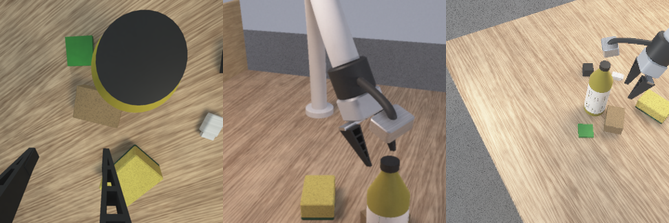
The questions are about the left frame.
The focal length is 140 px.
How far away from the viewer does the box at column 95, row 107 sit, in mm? 230
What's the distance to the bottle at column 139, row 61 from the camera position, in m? 0.047
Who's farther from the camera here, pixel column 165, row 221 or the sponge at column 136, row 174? pixel column 165, row 221
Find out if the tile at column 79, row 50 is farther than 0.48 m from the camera no
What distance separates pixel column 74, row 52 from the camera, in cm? 23.9
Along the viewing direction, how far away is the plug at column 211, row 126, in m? 0.229
